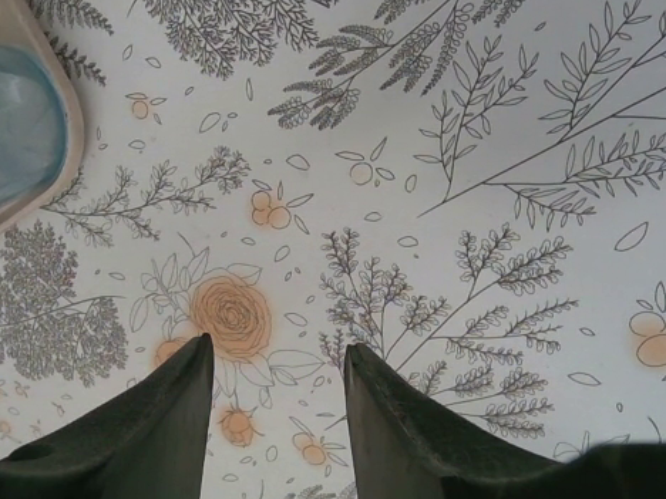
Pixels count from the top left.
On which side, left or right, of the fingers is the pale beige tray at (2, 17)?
left
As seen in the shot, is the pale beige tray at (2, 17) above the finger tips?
yes
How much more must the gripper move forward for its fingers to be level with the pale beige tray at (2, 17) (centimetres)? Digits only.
14.2
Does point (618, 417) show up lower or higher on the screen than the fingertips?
lower
